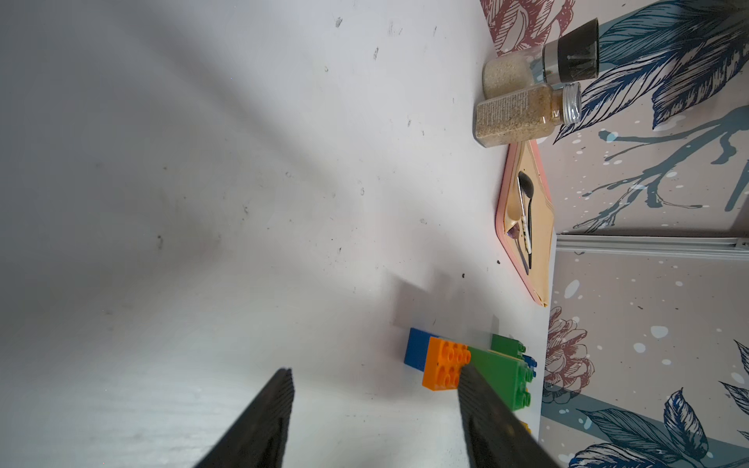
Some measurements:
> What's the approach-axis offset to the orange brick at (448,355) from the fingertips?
7 cm
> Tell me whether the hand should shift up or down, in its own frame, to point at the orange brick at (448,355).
down
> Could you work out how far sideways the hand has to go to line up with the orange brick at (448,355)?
right by 5 cm
